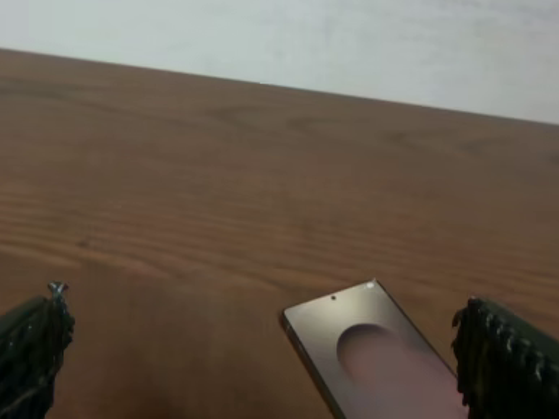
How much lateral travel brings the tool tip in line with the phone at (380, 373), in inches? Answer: 2.7 in to the right.
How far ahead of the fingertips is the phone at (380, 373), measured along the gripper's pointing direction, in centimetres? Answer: 11.7 cm.
